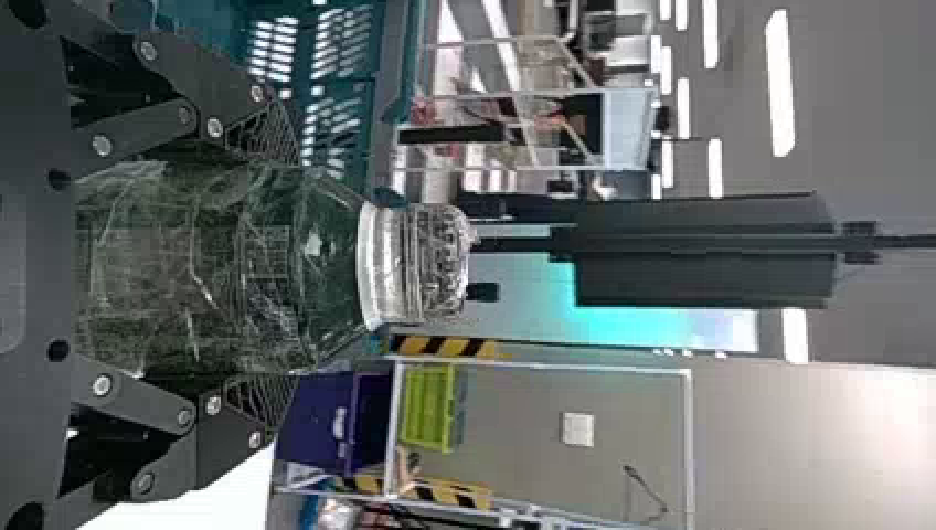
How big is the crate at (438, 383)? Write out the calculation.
Physical size ≈ 31.1 cm
Edges: (430, 449), (439, 368)
Size in pixels = sqrt((439 - 430)^2 + (449 - 368)^2) = 81 px
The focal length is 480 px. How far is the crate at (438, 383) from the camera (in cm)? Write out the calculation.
Depth = focal length * physical size / size in pixels = 480 * 31.1 / 81 = 184.3 cm
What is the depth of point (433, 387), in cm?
187.5
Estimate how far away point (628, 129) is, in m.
2.028
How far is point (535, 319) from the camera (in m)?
2.198
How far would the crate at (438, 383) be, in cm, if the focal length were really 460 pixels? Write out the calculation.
Depth = focal length * physical size / size in pixels = 460 * 31.1 / 81 = 176.6 cm
